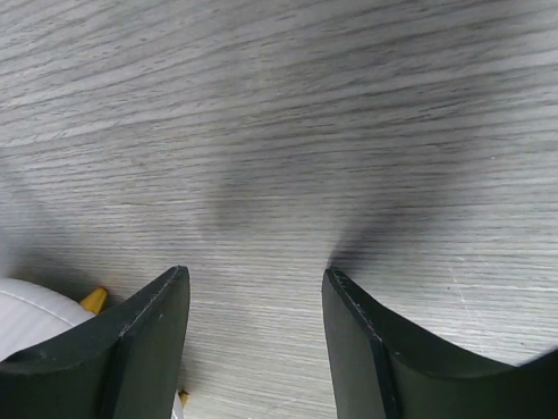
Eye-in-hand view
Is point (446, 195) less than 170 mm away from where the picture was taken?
Yes
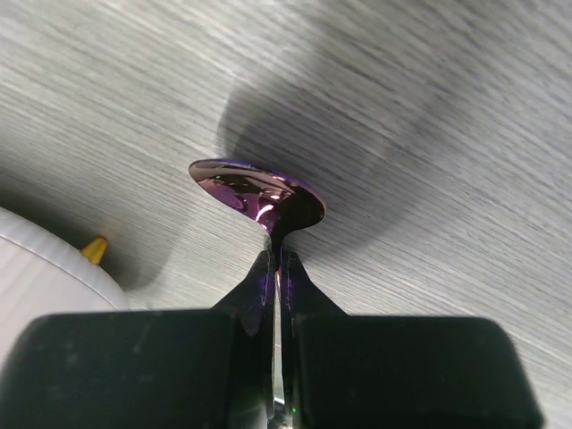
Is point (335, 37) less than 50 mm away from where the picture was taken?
No
